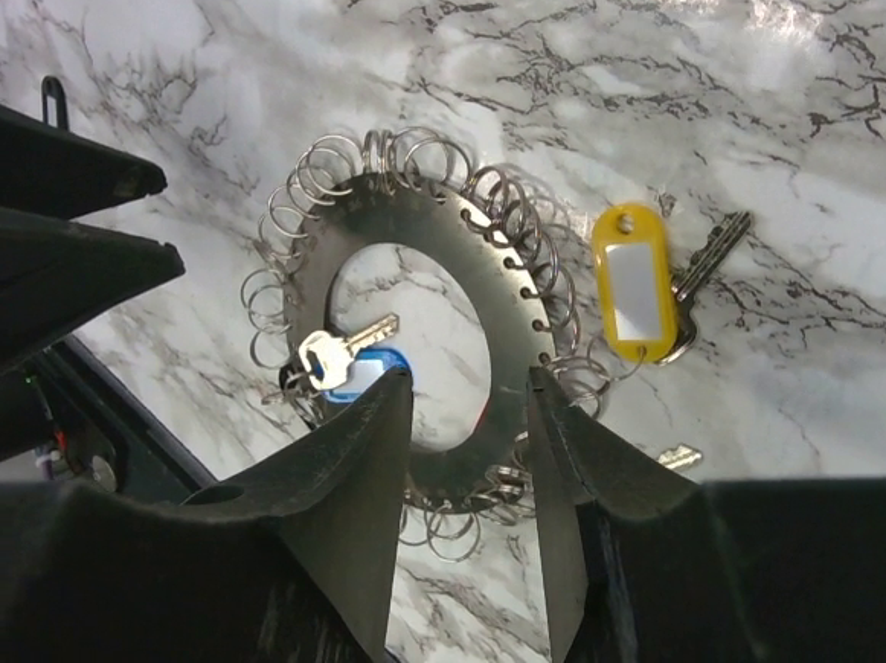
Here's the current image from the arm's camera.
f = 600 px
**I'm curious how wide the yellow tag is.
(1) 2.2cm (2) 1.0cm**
(1)

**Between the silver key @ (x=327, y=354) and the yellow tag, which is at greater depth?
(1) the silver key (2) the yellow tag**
(1)

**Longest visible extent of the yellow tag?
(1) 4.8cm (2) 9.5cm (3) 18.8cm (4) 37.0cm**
(1)

